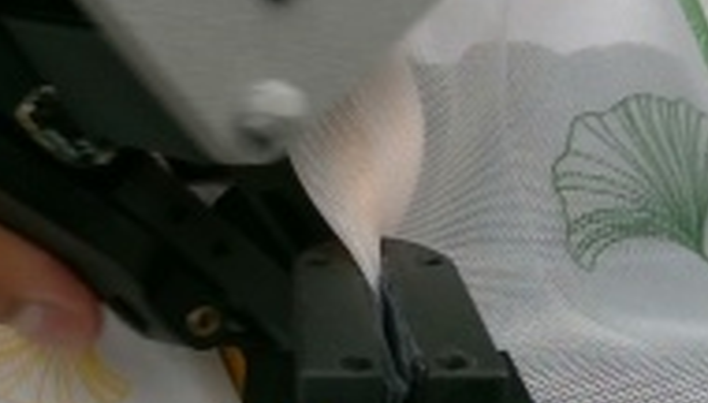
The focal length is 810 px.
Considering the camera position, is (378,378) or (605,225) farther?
(605,225)

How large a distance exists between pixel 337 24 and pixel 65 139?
0.052 meters

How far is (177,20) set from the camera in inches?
3.43

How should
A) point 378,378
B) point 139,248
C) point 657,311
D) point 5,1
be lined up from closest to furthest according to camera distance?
point 378,378 → point 5,1 → point 139,248 → point 657,311

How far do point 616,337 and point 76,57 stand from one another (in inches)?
6.39

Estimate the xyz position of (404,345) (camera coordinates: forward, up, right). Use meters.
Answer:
(0.088, -0.016, 0.005)

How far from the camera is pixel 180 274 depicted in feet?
0.482

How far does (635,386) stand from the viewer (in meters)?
0.204

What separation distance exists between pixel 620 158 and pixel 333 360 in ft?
0.620

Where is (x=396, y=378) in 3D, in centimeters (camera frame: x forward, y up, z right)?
(8.6, -1.9, 0.4)

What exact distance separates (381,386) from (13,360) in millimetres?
142

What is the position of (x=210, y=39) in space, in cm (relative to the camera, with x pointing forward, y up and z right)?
(8.9, 1.8, -1.6)

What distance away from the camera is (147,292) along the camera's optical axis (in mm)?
141

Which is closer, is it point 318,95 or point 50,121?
point 318,95

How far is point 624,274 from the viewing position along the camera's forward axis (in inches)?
9.34

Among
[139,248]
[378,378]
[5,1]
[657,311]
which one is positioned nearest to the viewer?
[378,378]

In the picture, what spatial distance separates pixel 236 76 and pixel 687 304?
0.185 meters

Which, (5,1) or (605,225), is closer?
(5,1)

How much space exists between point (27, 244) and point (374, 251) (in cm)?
6.3

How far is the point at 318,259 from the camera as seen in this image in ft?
0.363

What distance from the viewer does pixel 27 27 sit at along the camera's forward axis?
11.0 cm

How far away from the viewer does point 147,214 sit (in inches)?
5.40

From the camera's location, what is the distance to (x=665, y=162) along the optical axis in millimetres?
253
